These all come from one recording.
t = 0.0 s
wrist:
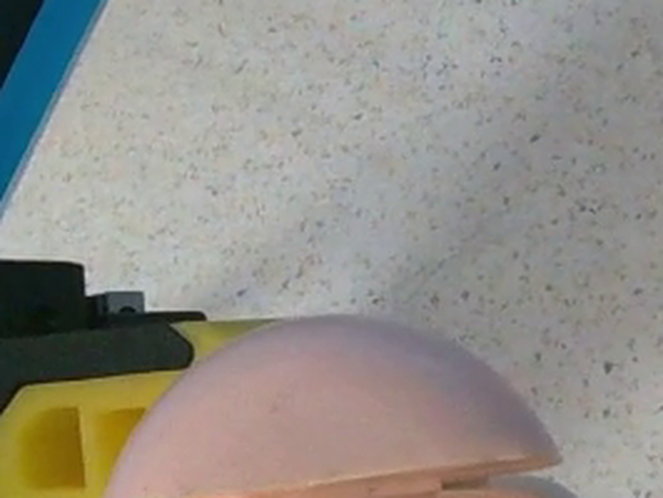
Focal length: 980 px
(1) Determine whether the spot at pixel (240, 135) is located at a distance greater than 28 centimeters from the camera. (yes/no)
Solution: yes
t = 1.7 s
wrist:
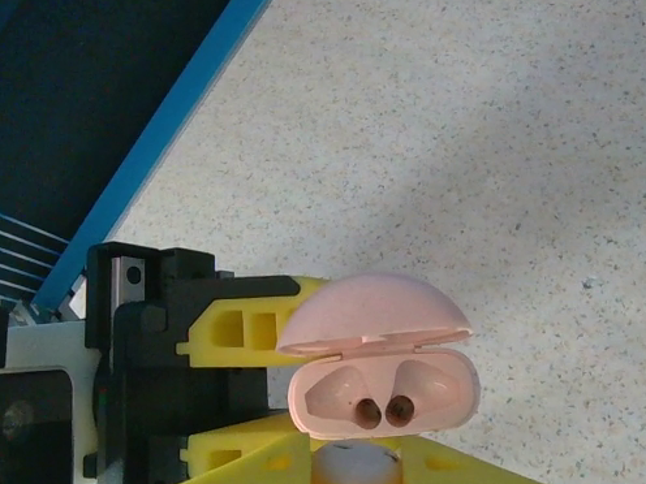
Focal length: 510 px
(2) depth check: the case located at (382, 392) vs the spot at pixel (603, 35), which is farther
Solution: the spot at pixel (603, 35)
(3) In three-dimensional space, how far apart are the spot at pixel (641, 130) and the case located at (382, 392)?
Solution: 32.8 centimeters
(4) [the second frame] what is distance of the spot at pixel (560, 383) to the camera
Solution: 31.5 centimeters
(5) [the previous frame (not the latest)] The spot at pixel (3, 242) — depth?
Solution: 58.9 centimeters
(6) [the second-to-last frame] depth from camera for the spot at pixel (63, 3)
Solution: 63.6 centimeters
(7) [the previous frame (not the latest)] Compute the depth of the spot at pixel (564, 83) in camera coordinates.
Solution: 38.2 centimeters
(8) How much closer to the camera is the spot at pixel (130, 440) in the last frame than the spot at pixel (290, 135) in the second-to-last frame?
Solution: 32.3 centimeters
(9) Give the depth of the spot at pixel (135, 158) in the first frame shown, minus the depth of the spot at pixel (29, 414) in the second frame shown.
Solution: 42.6 centimeters
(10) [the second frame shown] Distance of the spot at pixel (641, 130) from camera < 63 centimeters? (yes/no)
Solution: yes
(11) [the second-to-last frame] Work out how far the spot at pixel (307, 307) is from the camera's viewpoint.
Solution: 43.4 centimeters
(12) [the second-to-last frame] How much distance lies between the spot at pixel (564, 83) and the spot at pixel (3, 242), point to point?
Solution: 35.8 centimeters
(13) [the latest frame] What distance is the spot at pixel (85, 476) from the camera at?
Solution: 14.8 centimeters
